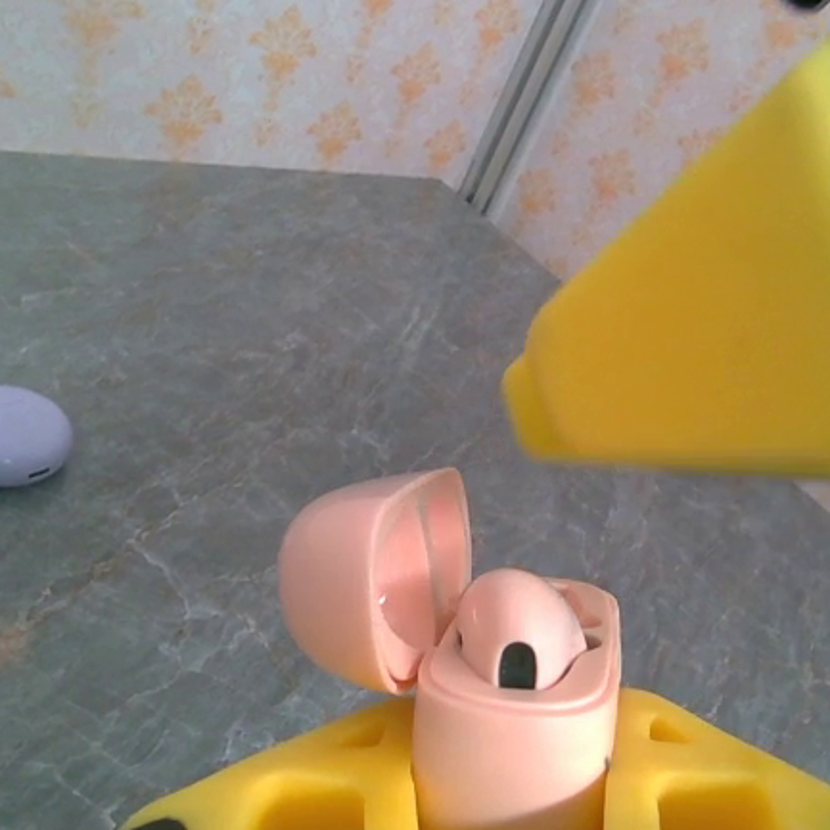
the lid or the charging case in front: lid
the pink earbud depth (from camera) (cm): 7.0
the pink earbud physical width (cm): 1.2
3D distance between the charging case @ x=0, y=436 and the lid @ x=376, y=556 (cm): 29.7
